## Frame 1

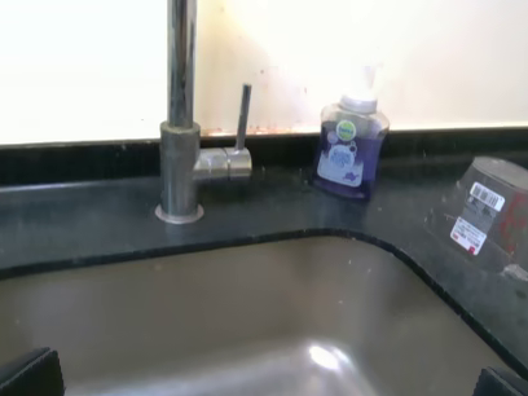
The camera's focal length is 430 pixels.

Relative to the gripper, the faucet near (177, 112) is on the left.
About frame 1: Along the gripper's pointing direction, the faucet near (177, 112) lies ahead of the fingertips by 339 mm.
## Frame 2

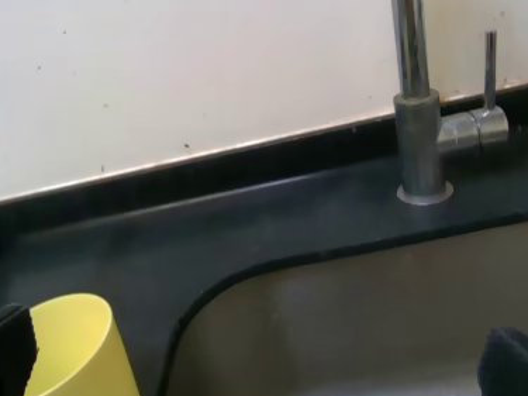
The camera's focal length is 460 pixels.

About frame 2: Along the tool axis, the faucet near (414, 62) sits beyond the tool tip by 323 mm.
